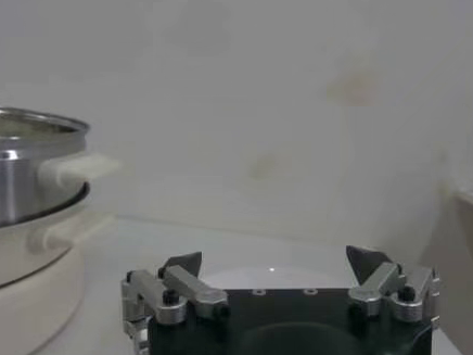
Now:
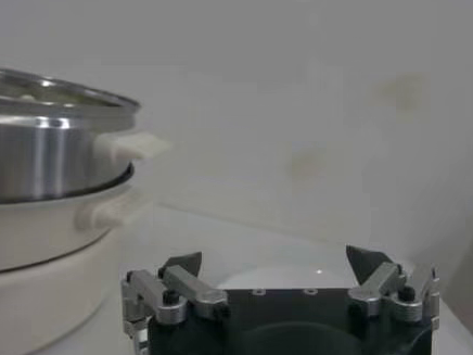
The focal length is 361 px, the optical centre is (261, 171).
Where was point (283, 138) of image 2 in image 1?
[245, 143]
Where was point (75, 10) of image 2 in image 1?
[29, 35]
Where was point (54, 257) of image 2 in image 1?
[11, 281]
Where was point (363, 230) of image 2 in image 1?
[331, 225]
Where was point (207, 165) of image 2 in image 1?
[174, 176]
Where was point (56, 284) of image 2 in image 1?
[15, 306]
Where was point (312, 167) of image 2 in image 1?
[276, 169]
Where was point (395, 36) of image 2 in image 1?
[342, 37]
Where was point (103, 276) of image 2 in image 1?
[66, 293]
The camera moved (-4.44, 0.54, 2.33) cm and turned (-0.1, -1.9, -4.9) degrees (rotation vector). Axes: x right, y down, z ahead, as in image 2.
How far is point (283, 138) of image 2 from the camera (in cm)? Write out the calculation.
Match in image 1: (245, 143)
Lens distortion: small
Corrected for the turn = (245, 143) rotated by (0.1, 1.9, 4.9) degrees = (259, 142)
Shift in x = 259 - 283 = -24 px
Pixels from centre = 259 - 261 = -2 px
Depth = (focal length * move right - pixels from centre * move ahead) / shift = (361 * (-4.44) - (-2) * 2.33) / (-24) = (-1602.84 - (-4.66)) / (-24) = -1598.18 / (-24) = 66.6 cm
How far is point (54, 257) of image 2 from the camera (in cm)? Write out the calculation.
Match in image 1: (11, 281)
Lens distortion: small
Corrected for the turn = (11, 281) rotated by (0.1, 1.9, 4.9) degrees = (20, 257)
Shift in x = 20 - 54 = -34 px
Pixels from centre = 20 - 261 = -241 px
Depth = (focal length * move right - pixels from centre * move ahead) / shift = (361 * (-4.44) - (-241) * 2.33) / (-34) = (-1602.84 - (-561.53)) / (-34) = -1041.31 / (-34) = 30.6 cm
